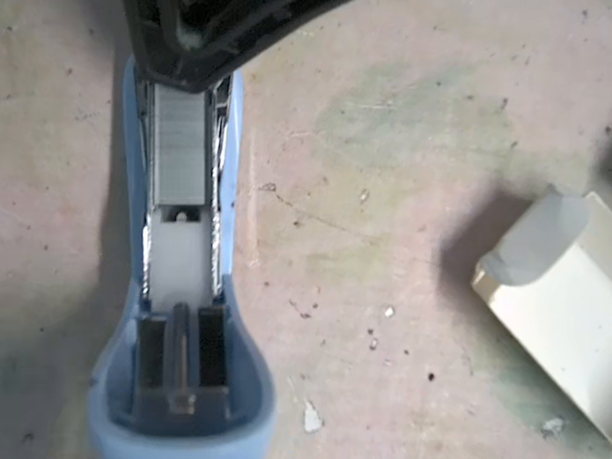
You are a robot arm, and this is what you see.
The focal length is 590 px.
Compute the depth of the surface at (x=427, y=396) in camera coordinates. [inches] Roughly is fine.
6
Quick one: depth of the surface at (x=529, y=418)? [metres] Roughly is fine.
0.17
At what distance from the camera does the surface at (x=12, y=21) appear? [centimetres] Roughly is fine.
13
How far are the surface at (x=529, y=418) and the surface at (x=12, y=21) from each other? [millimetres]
159
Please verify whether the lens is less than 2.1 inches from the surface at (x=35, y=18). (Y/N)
N.
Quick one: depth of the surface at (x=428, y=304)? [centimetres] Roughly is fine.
16
